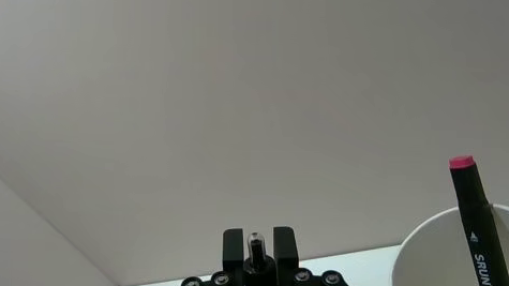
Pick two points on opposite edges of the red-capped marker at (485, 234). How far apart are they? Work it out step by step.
True size: about 1.7 cm
Edges: (467, 239), (497, 232)
Size in the image = sqrt((497 - 467)^2 + (239 - 232)^2) = 31 px
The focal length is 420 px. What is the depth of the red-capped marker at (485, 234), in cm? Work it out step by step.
Depth = focal length * true size / size in the image = 420 * 1.7 / 31 = 23.0 cm
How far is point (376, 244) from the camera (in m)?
0.477
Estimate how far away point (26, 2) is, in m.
0.459
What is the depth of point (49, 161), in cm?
68.4
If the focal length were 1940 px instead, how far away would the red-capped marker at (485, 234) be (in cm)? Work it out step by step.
Depth = focal length * true size / size in the image = 1940 * 1.7 / 31 = 106.4 cm
